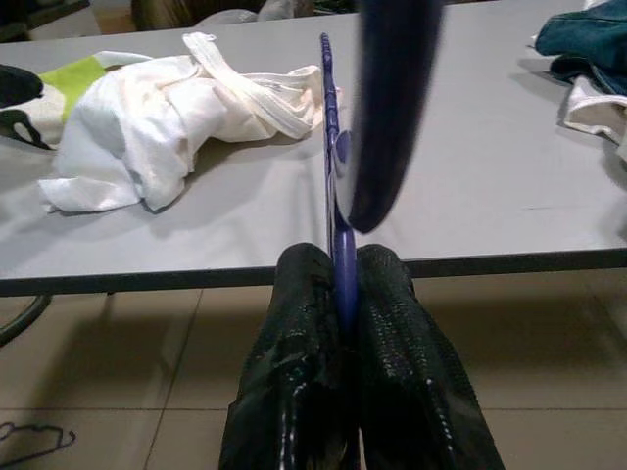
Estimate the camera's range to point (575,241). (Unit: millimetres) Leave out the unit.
222
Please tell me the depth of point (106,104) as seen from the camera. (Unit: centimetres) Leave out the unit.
27.7
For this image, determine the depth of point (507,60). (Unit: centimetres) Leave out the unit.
45.6
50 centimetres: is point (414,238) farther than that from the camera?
no
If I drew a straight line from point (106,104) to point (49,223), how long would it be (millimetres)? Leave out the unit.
94
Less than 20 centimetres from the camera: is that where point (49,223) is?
no
